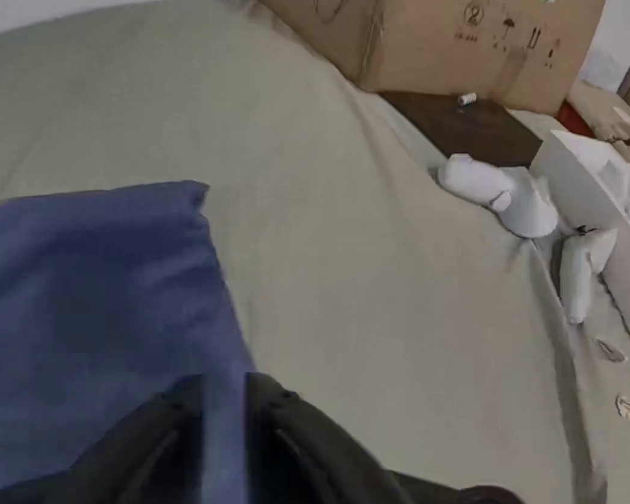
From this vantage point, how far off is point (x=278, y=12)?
62.4 centimetres
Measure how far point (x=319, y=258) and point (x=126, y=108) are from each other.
26.1 centimetres
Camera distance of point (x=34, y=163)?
22.7 centimetres
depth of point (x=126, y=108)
30.1 centimetres
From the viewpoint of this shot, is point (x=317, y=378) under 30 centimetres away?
yep
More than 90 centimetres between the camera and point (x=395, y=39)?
nope
